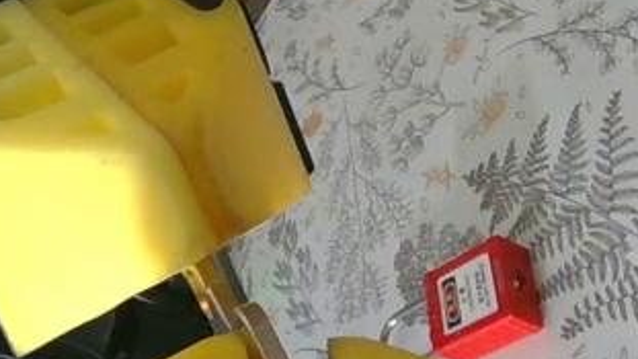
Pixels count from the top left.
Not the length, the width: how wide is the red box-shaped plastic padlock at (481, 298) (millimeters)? 48mm.
